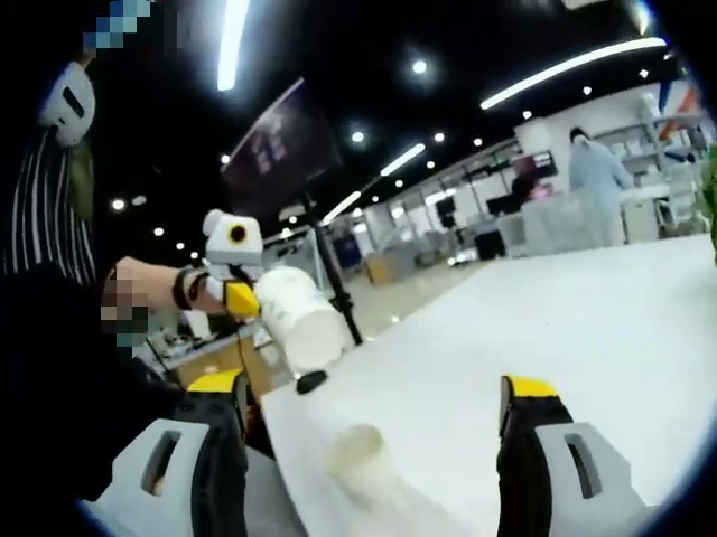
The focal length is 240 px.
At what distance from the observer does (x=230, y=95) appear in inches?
62.72

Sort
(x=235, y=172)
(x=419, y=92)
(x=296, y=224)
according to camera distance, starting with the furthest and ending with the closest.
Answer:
(x=296, y=224), (x=419, y=92), (x=235, y=172)

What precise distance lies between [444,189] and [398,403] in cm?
570.5

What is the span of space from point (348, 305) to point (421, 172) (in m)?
5.267

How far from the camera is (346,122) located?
2993 millimetres

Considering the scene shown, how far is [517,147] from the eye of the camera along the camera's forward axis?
4117mm

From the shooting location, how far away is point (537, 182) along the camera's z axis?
2173 mm

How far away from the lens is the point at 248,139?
0.694 m

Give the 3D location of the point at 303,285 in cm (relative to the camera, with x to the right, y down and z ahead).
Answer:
(-5.7, 1.1, 19.7)

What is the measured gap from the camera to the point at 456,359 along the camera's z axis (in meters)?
0.465

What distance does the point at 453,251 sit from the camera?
5361mm

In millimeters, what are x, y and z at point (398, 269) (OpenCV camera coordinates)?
(637, -76, 5483)

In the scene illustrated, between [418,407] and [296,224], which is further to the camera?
[296,224]

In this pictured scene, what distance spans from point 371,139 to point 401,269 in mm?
2966

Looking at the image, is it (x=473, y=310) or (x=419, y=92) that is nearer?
(x=473, y=310)

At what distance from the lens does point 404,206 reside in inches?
213.33

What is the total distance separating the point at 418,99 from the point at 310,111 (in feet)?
10.453
